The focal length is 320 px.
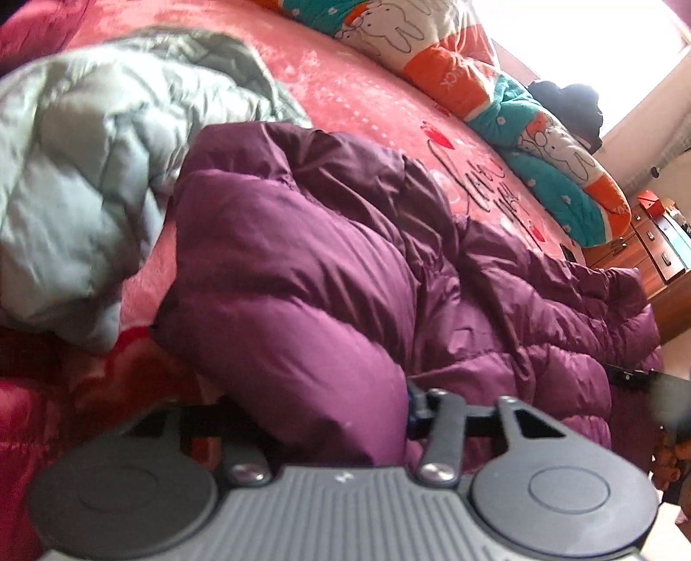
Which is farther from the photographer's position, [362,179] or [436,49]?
[436,49]

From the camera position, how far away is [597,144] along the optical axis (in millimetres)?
668

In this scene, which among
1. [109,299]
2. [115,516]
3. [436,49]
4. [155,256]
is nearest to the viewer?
[115,516]

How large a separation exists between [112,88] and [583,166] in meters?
0.90

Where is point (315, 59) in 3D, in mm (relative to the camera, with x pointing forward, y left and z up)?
(454, 52, 430)

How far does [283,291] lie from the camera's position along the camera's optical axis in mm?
89

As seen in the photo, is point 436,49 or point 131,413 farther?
point 436,49

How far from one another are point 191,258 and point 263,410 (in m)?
0.05

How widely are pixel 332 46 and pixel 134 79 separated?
0.67 meters

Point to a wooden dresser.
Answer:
[647,245]

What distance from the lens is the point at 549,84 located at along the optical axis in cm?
70.3

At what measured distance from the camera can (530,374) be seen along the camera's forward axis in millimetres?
172

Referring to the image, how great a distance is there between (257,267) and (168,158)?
10.0cm

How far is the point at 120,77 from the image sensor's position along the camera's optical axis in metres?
0.09

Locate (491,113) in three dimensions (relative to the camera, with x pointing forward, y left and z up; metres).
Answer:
(0.645, -0.365, 0.470)

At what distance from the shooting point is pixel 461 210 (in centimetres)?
37.3

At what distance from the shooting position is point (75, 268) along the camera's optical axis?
3.48 inches

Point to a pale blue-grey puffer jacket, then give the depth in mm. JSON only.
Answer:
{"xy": [86, 173], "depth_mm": 88}

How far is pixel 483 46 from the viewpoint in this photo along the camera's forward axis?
0.71 metres

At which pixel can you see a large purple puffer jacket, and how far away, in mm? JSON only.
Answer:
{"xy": [329, 267], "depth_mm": 98}
